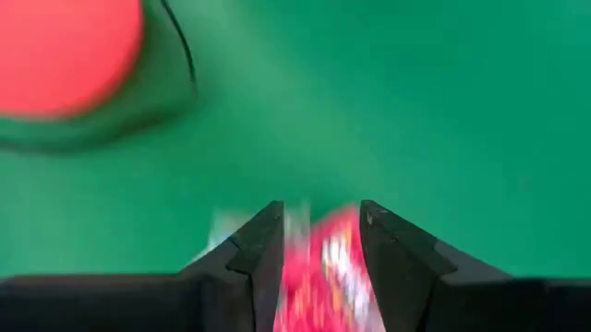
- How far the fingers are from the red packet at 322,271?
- 9.3cm
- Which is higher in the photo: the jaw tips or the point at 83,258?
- the jaw tips
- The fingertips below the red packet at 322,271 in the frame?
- no
